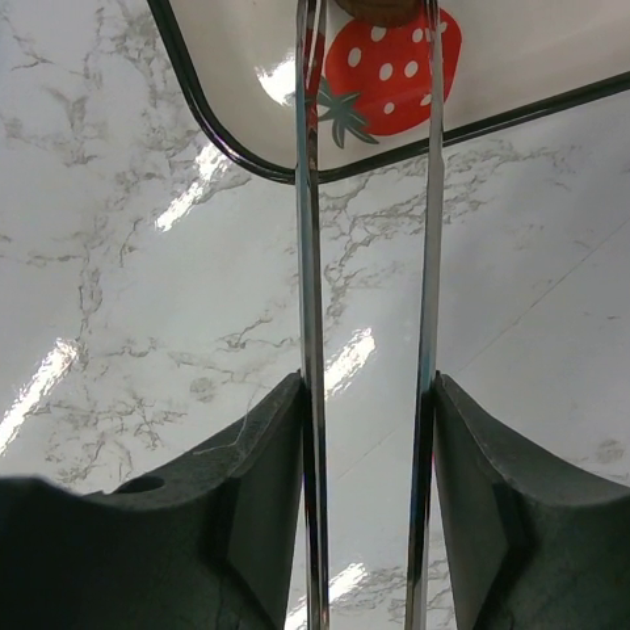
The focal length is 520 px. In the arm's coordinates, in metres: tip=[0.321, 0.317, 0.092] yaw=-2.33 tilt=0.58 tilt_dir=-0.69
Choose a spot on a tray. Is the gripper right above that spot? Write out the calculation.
Tray: at (524, 59)
Where the gripper would land: (377, 311)
Gap right in the picture: about 0.054 m
Gap up in the picture: about 0.098 m
Picture right, in the arm's axes = (cos(yaw), sin(yaw)) = (cos(-2.33), sin(-2.33)) = (-0.688, -0.725)
Picture up, in the arm's axes = (-sin(yaw), cos(yaw)) = (0.725, -0.688)
Move = gap right * picture right + gap up * picture up = 0.054 * (-0.688, -0.725) + 0.098 * (0.725, -0.688) = (0.034, -0.107) m
Target = tip + move = (0.321, 0.317) + (0.034, -0.107) = (0.355, 0.210) m
Distance to move = sqrt(0.034^2 + (-0.107)^2) = 0.112 m
Lined up (within 0.02 m)? 0.112 >= 0.02, so no
